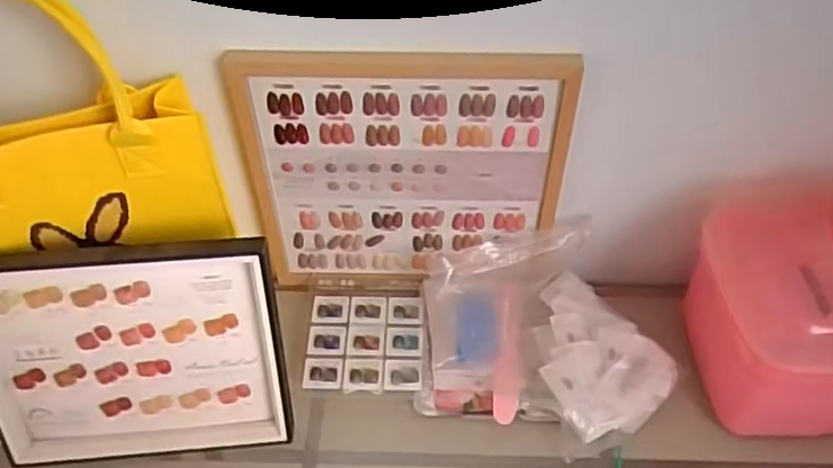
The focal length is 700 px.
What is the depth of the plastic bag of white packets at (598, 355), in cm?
76.6
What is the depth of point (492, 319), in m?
0.720
